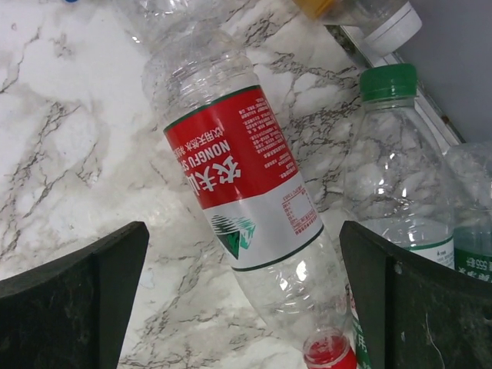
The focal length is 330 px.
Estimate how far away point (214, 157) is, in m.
0.172
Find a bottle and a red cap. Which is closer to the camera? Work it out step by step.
Bottle: pixel (201, 81), depth: about 18.6 cm
Red cap: pixel (320, 354), depth: about 21.7 cm
Comparison: 18.6 < 21.7
Answer: bottle
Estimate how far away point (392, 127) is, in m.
0.233
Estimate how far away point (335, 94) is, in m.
0.230
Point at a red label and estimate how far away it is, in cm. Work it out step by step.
Position in the image: (226, 138)
Edge pixels: (185, 173), (279, 127)
Apparent size = sqrt((279 - 185)^2 + (173 - 127)^2) = 105 px
Real size: about 5.8 cm
Depth = focal length * real size / apparent size = 330 * 5.8 / 105 = 18.2 cm
